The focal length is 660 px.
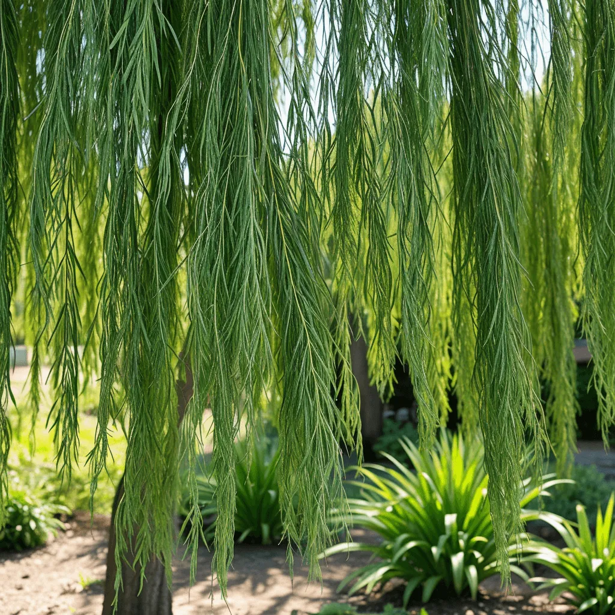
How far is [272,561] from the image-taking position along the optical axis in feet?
15.9

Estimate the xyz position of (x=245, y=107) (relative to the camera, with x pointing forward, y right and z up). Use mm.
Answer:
(1287, -120, 389)

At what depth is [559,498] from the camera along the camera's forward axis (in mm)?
5199

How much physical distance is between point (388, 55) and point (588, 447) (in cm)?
780

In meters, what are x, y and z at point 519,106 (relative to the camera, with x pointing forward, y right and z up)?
(1.77, 0.57, 0.54)

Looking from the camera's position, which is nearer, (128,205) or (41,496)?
(128,205)

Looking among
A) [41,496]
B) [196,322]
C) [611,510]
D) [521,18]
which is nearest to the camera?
[196,322]

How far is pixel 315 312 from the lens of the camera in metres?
1.31

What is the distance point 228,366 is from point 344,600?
3.30 meters

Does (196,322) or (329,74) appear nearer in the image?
(196,322)

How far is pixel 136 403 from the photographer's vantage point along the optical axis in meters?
1.35

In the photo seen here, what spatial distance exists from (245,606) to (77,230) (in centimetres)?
249

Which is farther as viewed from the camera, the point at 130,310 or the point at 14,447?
the point at 14,447

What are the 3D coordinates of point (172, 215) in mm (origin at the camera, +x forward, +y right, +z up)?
(1551, -316, 215)

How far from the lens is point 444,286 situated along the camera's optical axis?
2551 mm

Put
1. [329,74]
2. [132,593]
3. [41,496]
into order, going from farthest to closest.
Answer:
1. [41,496]
2. [132,593]
3. [329,74]

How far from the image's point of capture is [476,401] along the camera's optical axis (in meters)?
2.02

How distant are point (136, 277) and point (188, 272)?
0.66ft

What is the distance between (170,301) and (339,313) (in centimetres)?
40

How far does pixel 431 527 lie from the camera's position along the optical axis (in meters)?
4.12

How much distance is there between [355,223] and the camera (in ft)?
5.15

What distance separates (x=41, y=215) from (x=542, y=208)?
1.90m

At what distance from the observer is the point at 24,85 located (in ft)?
6.88
